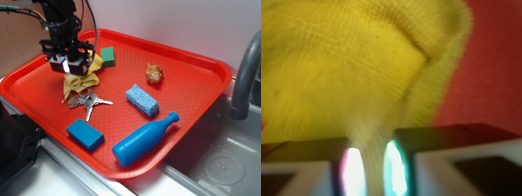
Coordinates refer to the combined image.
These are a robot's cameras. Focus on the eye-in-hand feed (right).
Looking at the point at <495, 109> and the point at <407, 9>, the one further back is the point at <495, 109>.
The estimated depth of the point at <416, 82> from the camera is 0.079 meters.
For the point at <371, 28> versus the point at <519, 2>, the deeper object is the point at <519, 2>.
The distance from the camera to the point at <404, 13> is 0.074 meters.
